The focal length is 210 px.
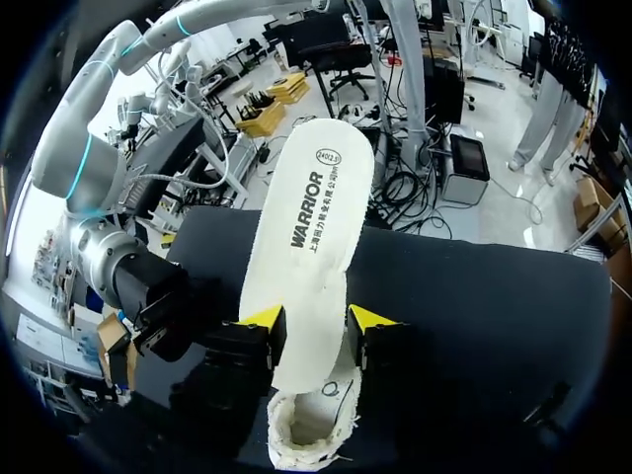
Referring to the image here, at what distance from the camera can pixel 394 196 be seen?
108.8 centimetres

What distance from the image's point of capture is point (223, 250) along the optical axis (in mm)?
405

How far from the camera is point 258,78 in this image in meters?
3.283

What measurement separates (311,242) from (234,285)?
0.278 meters

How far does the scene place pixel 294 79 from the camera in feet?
6.989

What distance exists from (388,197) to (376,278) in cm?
89.0

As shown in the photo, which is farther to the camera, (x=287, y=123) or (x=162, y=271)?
(x=287, y=123)

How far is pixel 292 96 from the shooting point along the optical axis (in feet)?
7.051

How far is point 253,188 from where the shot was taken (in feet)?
5.480

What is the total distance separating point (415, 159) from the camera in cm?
100.2

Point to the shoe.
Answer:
(307, 434)

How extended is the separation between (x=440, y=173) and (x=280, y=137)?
5.006ft

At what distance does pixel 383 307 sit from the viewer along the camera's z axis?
0.267 m

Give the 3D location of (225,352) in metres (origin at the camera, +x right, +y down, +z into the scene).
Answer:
(-0.037, 0.048, 0.068)

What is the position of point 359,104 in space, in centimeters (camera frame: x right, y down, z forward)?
(42.2, -129.3, 179.4)

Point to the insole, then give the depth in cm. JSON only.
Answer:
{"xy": [311, 218], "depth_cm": 13.9}

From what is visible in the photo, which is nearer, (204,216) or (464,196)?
(204,216)

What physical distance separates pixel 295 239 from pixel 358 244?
19.8 cm
